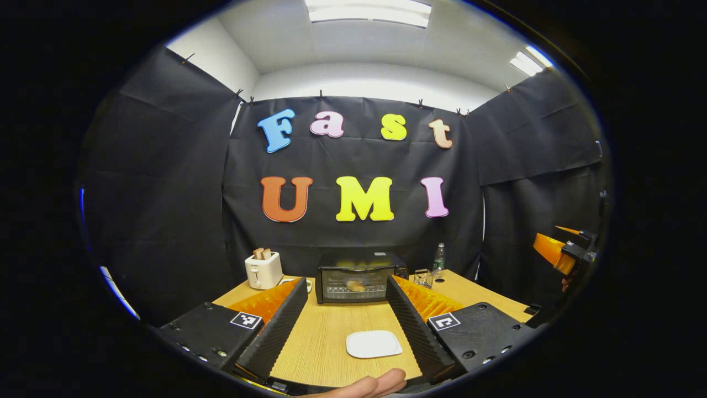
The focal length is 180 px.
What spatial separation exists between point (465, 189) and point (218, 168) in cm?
157.4

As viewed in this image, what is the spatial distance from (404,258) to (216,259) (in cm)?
109.4

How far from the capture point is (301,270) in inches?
36.05

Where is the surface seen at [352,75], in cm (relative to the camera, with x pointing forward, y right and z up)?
(119.5, 0.7, 128.8)

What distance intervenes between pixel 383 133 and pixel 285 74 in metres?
1.18

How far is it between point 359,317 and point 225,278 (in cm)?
81.2

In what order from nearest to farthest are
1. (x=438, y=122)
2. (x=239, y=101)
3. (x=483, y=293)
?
(x=483, y=293), (x=239, y=101), (x=438, y=122)

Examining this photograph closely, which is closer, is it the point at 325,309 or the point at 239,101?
the point at 325,309

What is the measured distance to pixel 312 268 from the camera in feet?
3.03

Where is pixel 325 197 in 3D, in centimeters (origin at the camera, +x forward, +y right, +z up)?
(99.4, -14.6, 3.2)

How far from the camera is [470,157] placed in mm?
1060

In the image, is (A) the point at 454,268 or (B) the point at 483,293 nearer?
(B) the point at 483,293

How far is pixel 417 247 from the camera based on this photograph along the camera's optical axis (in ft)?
3.22

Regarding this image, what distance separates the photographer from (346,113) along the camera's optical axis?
1.07 meters

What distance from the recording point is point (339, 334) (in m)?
0.38

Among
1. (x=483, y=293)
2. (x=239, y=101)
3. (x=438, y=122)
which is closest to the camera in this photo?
(x=483, y=293)

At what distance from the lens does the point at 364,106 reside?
1.10 meters

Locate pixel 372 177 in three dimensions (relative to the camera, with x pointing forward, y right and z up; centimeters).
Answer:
(103.5, 12.3, 16.4)

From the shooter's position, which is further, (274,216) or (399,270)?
(274,216)

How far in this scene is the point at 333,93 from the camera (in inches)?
44.94

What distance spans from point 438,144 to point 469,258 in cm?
93.9

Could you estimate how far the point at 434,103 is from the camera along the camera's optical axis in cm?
117.6

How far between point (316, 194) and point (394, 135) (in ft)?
2.24
